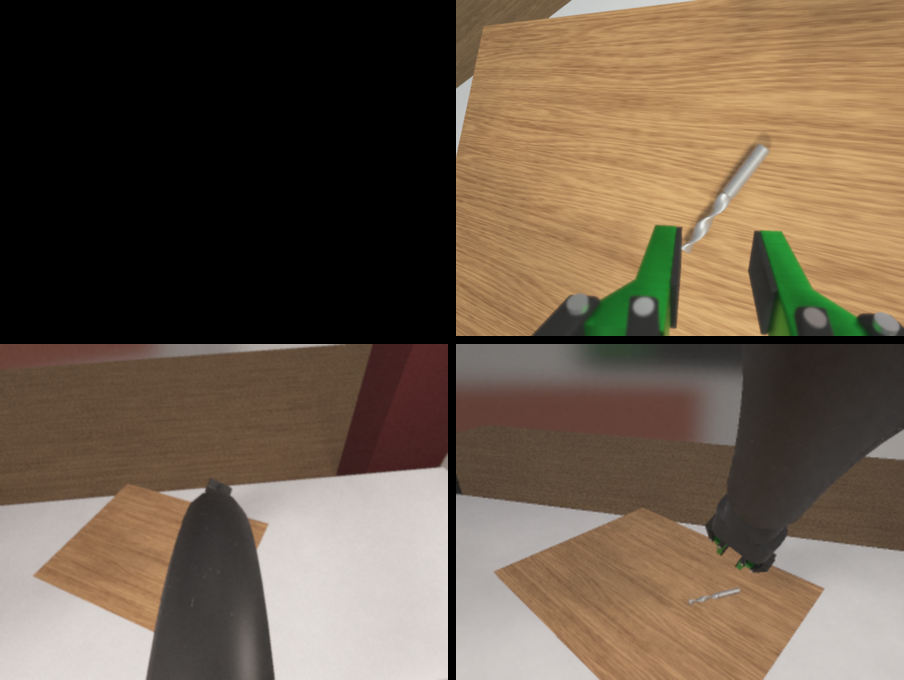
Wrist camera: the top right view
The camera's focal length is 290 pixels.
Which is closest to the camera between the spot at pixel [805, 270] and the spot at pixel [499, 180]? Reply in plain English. The spot at pixel [805, 270] is closer to the camera.
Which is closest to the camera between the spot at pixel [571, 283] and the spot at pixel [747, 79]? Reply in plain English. The spot at pixel [747, 79] is closer to the camera.
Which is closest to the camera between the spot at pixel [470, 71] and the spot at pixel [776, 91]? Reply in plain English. The spot at pixel [776, 91] is closer to the camera.
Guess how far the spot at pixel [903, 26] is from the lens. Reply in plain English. 17.5 cm, roughly.
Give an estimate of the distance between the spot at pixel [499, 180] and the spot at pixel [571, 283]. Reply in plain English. The distance is about 14.6 cm.
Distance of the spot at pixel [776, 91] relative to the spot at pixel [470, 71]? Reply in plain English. The distance is about 232.1 cm.
